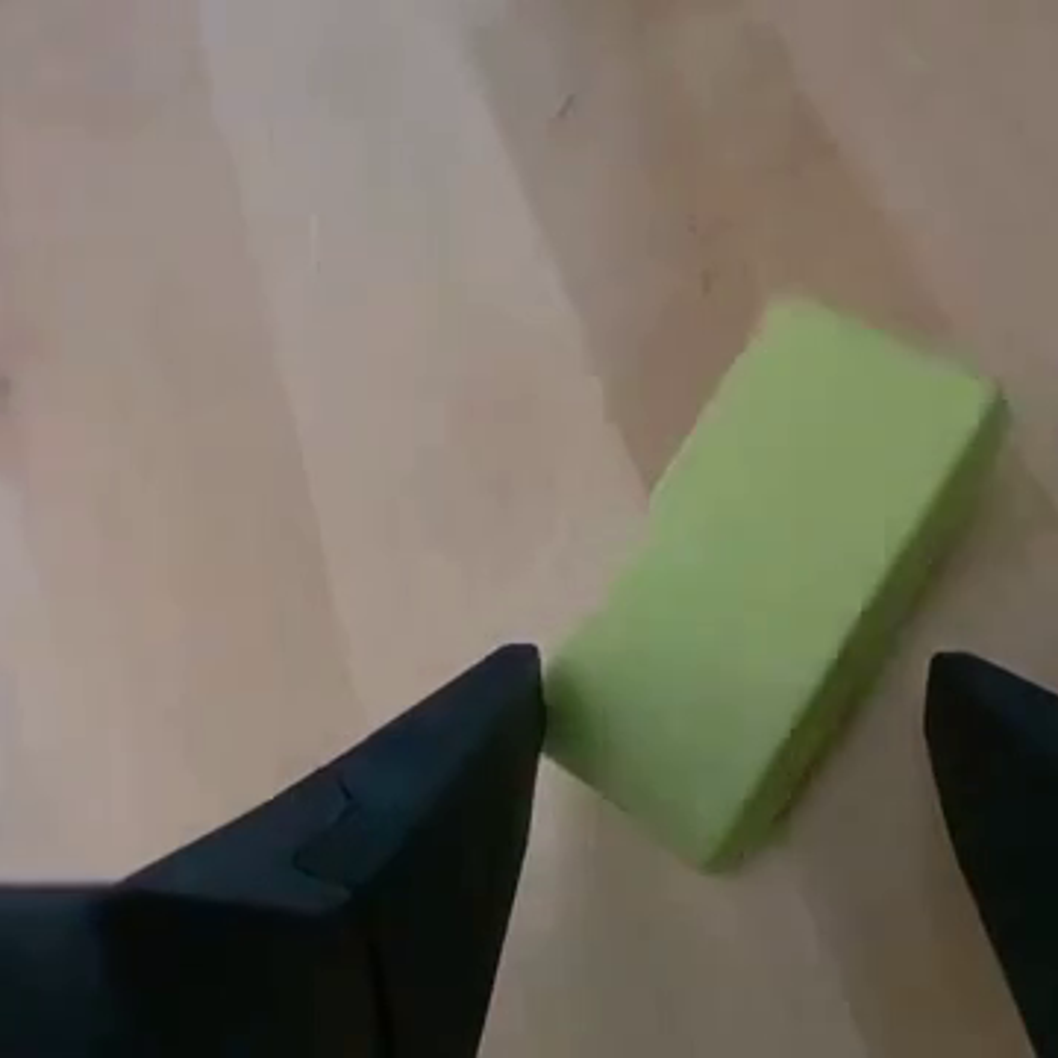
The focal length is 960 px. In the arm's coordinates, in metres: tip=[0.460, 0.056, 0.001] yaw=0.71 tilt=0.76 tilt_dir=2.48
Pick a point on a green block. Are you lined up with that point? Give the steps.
Green block: at (712, 674)
Where the gripper would land, going straight down: (745, 704)
Offset right in the image ~ -0.003 m
Offset up in the image ~ 0.001 m
Image right, in the arm's axes = (cos(yaw), sin(yaw)) = (cos(0.71), sin(0.71)) = (0.758, 0.652)
Image up, in the arm's axes = (-sin(yaw), cos(yaw)) = (-0.652, 0.758)
Move = offset right * image right + offset up * image up = -0.003 * (0.758, 0.652) + 0.001 * (-0.652, 0.758) = (-0.003, -0.001) m
Target = tip + move = (0.460, 0.056) + (-0.003, -0.001) = (0.457, 0.055) m
Length of the move = sqrt((-0.003)**2 + (-0.001)**2) = 0.003 m
Lined up (within 0.02 m)? 0.003 < 0.02, so yes
